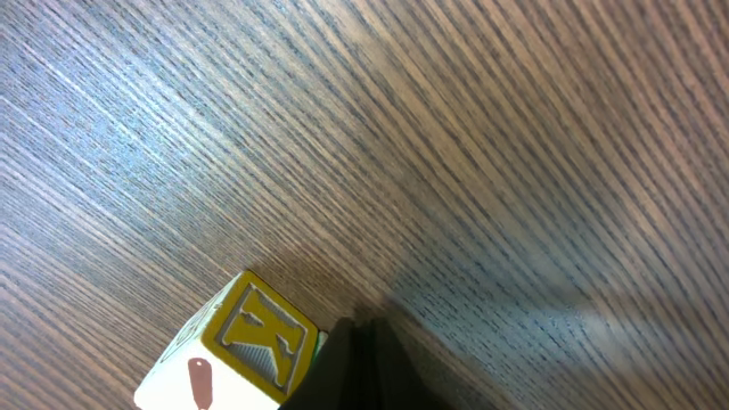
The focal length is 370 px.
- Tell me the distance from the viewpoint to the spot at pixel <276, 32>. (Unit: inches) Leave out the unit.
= 3.2
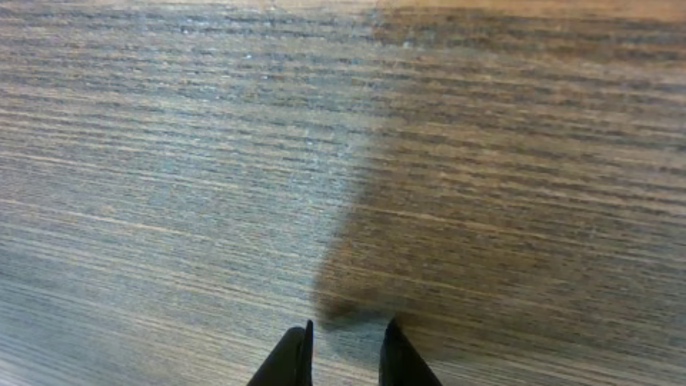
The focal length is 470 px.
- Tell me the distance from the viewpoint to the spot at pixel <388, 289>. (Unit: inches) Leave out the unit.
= 3.4
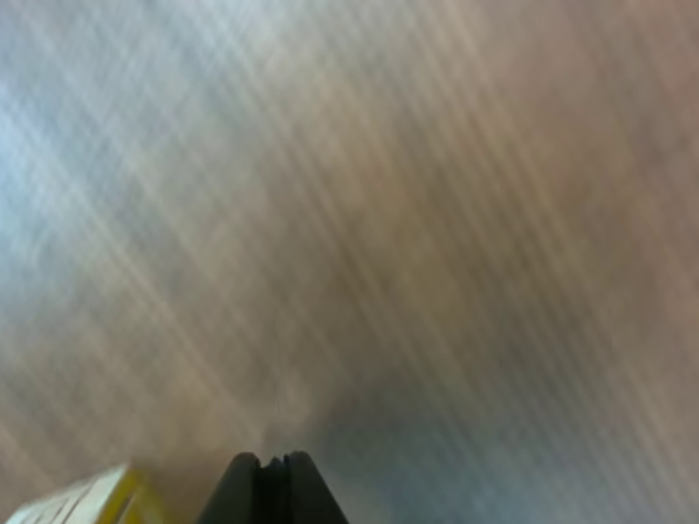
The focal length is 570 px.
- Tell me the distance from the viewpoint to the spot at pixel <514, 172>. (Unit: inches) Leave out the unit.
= 3.9
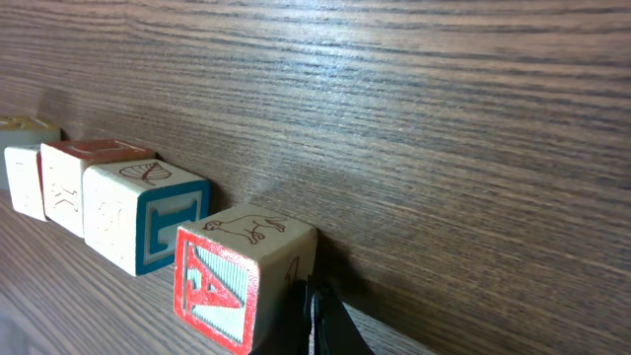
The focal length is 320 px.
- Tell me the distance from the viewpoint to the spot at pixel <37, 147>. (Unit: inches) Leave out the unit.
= 5.2
